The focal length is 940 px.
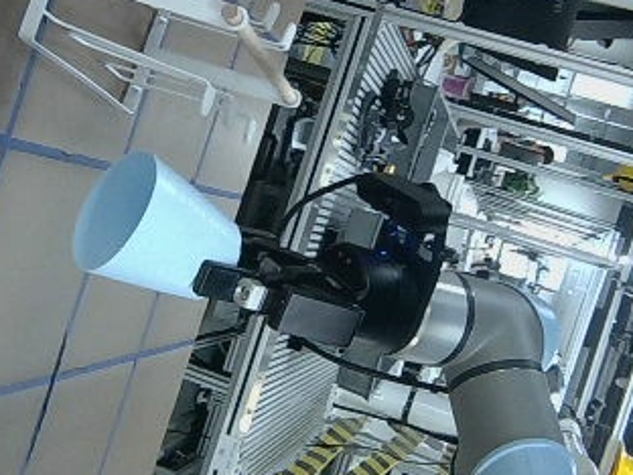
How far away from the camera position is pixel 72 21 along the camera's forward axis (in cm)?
82.7

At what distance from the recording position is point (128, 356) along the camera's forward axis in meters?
1.229

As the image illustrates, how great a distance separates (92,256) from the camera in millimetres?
561

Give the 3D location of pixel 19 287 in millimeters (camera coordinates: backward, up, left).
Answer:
(-892, -47, 282)

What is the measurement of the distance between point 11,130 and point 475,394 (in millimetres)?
439

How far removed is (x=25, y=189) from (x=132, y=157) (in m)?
0.314

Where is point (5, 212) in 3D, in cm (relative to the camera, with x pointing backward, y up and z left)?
(-82.4, 2.2, 27.4)

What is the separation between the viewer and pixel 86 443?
46.68 inches

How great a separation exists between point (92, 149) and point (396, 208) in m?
0.412

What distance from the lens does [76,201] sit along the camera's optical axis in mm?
949

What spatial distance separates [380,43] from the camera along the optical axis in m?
2.145

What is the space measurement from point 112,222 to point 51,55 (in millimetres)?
306

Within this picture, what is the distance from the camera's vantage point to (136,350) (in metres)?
1.257

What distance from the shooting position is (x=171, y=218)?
55.6 cm

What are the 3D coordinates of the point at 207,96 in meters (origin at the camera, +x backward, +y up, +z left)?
(-0.774, 0.117, 0.090)

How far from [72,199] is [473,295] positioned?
0.443 metres

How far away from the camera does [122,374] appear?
1.235 metres

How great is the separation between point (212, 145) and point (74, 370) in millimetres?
368
